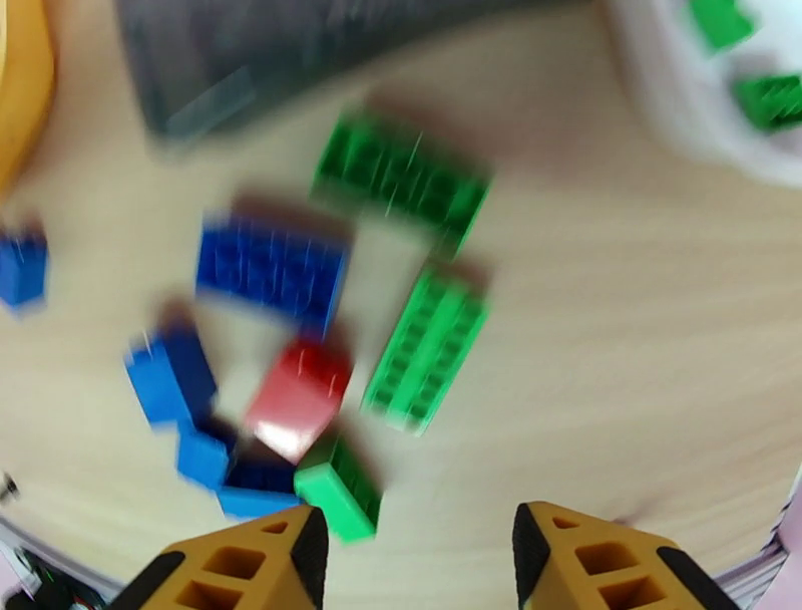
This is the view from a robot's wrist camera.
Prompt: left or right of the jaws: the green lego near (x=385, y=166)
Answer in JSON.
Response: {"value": "left"}

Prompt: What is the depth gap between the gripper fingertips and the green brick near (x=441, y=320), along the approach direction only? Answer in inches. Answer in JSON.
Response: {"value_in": 3.6}

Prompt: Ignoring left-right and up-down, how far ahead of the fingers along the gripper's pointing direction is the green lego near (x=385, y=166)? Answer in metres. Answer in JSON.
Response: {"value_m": 0.103}

